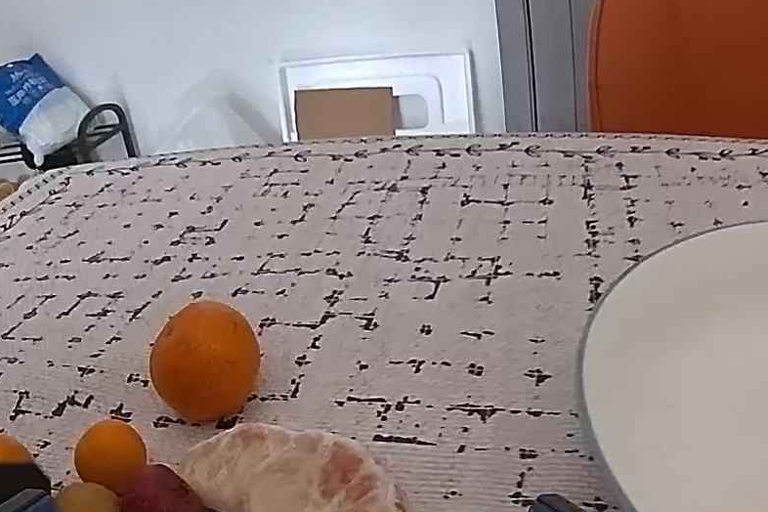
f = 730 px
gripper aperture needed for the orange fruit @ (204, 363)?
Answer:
About 4.1 centimeters.
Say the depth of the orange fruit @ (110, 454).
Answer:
About 22.8 centimeters.
